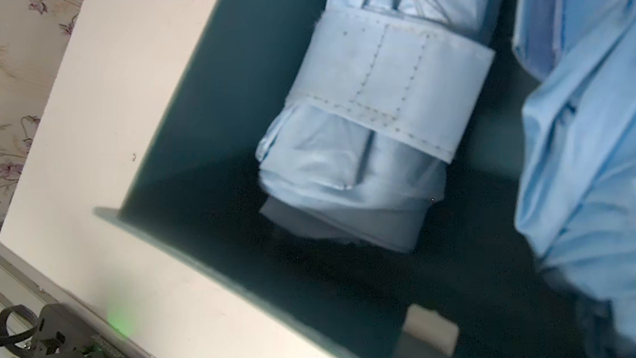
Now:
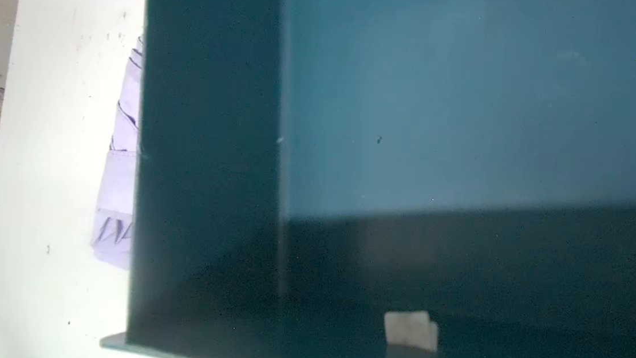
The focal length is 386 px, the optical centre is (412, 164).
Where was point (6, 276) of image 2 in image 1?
[73, 165]
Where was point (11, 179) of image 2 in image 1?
[88, 77]
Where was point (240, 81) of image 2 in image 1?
hidden
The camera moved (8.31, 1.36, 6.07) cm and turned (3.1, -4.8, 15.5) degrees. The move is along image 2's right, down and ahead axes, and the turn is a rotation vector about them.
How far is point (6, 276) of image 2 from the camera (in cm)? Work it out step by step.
In image 1: (73, 165)
Lens distortion: small, but non-square pixels can throw off triangulation
Depth by eye ≈ 36.8 cm
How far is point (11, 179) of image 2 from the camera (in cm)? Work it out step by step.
In image 1: (88, 77)
Lens distortion: small
Corrected for the turn = (88, 77) rotated by (-3.1, 4.8, -15.5) degrees = (133, 182)
Shift in x = 133 − 11 = 122 px
Pixels from centre = 133 − 412 = -279 px
Depth = (focal length × move right − pixels from centre × move ahead) / shift = (386 × 8.31 − (-279) × 6.07) / 122 = (3207.66 − (-1693.53)) / 122 = 4901.19 / 122 = 40.2 cm
